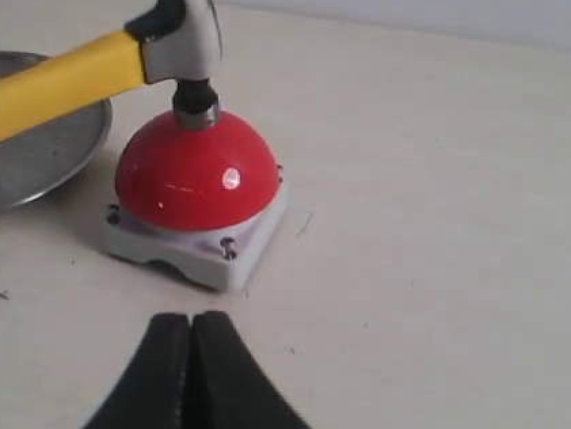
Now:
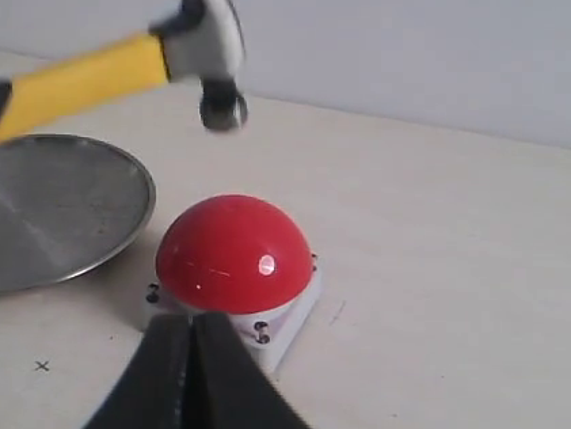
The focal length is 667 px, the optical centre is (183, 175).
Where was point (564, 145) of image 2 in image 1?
[529, 42]
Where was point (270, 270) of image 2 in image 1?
[235, 184]
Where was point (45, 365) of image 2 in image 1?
[4, 295]
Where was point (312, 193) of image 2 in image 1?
[275, 103]
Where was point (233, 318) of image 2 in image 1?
[199, 236]
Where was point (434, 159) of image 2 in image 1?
[399, 62]
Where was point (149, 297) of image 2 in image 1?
[110, 219]
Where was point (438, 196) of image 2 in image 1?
[404, 100]
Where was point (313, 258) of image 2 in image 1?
[279, 169]
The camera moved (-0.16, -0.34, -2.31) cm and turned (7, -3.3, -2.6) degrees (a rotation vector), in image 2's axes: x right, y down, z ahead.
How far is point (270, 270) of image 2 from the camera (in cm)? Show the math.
Match in image 1: (235, 184)
Lens distortion: small
Corrected for the turn = (235, 184) rotated by (-7, 3.3, 2.6) degrees = (272, 270)
Disparity in x = 272 - 270 = 2 px, too small to triangulate
Depth by eye ~ 36.5 cm
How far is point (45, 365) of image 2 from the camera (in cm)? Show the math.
Match in image 1: (4, 295)
Lens distortion: small
Corrected for the turn = (4, 295) rotated by (-7, 3.3, 2.6) degrees = (33, 371)
Disparity in x = 33 - 45 = -12 px
Pixels from centre = 33 - 183 = -150 px
Depth = (focal length * move right - pixels from centre * move ahead) / disparity = (667 * (-0.16) - (-150) * (-2.31)) / (-12) = (-106.72 - 346.5) / (-12) = -453.22 / (-12) = 37.8 cm
